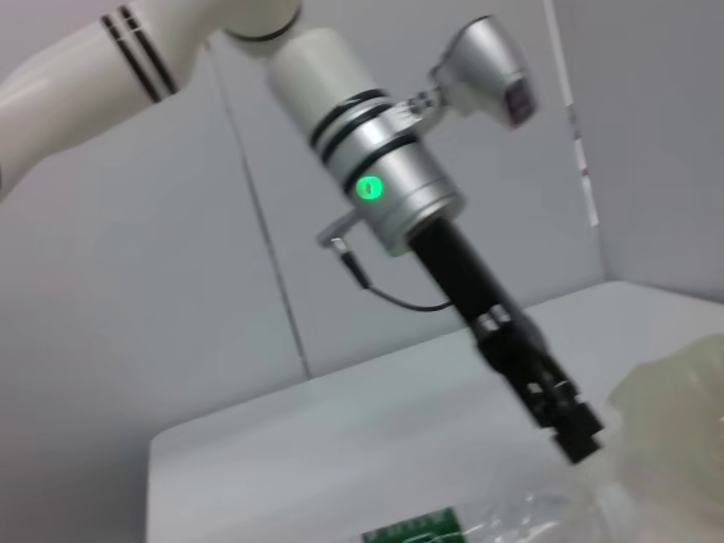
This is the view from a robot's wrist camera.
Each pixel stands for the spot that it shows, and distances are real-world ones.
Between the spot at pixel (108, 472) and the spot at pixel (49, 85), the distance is 0.579 metres.
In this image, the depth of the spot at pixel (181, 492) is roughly 0.734 metres.
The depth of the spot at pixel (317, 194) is 0.931 metres.
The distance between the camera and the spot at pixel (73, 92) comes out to 0.473 metres.
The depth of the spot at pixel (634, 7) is 0.818 metres.
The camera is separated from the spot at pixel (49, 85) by 0.469 metres.
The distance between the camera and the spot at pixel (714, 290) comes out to 0.847 metres.
